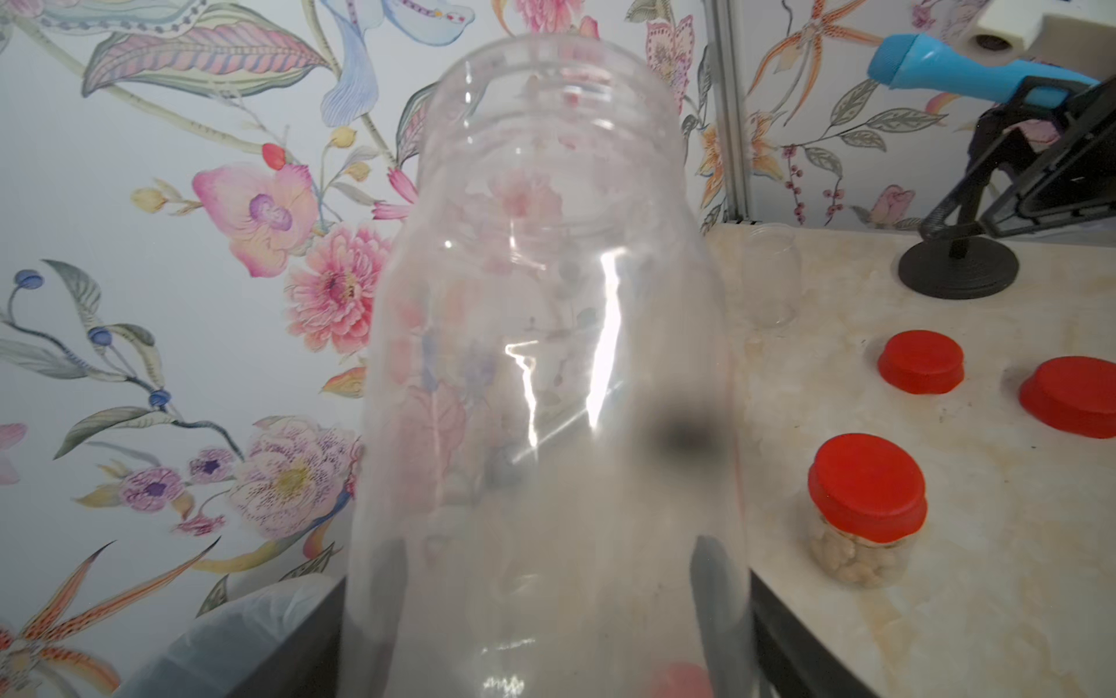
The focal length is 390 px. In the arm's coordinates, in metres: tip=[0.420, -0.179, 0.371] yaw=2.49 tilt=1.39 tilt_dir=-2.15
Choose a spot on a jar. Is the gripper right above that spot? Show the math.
Jar: pixel (866, 517)
Where the gripper would land: (553, 561)
Error right in the image: about 0.143 m
Error up in the image: about 0.100 m
Image right, in the arm's axes = (cos(yaw), sin(yaw)) = (cos(2.49), sin(2.49)) = (-0.795, 0.606)
Image up, in the arm's axes = (-sin(yaw), cos(yaw)) = (-0.606, -0.795)
Move = error right * image right + error up * image up = 0.143 * (-0.795, 0.606) + 0.100 * (-0.606, -0.795) = (-0.174, 0.007) m
New position = tip + move = (0.420, -0.179) + (-0.174, 0.007) = (0.246, -0.172) m
Length of the move = sqrt((-0.174)^2 + 0.007^2) = 0.174 m
Lined up (within 0.02 m)? 0.174 >= 0.02, so no
